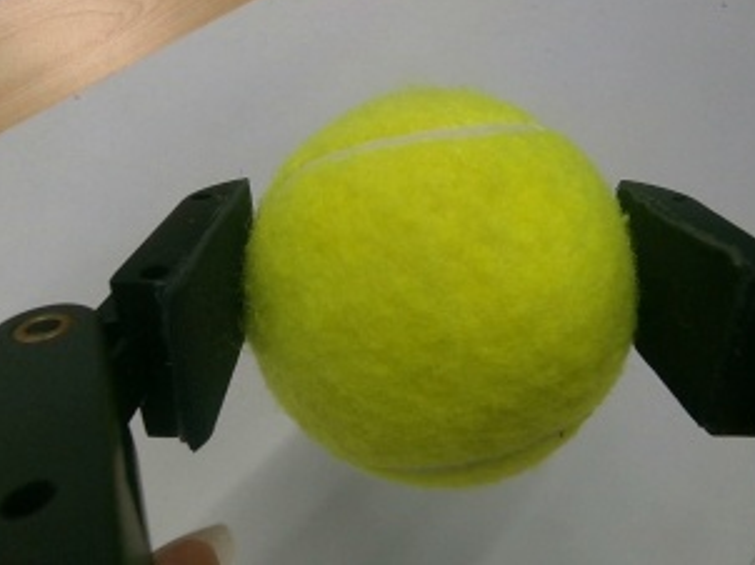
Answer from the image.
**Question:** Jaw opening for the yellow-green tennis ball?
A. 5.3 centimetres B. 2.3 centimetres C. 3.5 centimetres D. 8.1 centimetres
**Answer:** A.

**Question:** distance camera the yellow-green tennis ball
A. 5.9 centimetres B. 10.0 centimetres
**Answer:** A.

